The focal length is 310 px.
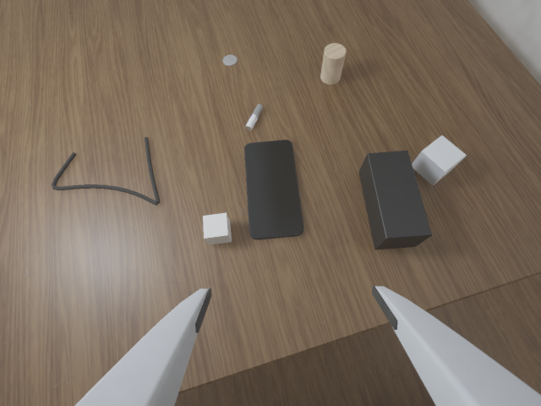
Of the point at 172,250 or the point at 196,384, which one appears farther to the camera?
the point at 172,250

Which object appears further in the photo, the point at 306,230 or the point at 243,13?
the point at 243,13

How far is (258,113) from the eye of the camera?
0.470 m

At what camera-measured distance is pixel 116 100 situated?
0.502 meters

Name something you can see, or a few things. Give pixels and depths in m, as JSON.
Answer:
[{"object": "battery", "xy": [254, 117], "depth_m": 0.466}, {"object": "block", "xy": [437, 160], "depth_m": 0.392}, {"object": "cylinder", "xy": [332, 63], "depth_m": 0.460}, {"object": "coin", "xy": [230, 60], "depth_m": 0.524}, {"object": "phone", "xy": [272, 190], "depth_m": 0.419}, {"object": "box", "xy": [393, 200], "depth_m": 0.362}]

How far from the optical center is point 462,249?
15.20 inches

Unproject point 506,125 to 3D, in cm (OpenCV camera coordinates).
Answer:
(34.7, -11.4, 45.5)

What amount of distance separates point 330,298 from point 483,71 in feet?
1.448

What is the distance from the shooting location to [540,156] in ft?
1.421

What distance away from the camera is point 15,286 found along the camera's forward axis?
389mm

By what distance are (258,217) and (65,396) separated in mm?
291

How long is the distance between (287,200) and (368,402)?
74.4cm

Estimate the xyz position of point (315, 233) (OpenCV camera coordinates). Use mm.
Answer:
(59, 40, 401)

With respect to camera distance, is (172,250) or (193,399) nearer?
(172,250)

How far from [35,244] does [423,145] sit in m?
0.551

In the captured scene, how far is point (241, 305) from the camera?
0.370 m

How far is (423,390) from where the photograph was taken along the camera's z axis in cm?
85.5

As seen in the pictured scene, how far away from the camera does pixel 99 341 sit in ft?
1.182
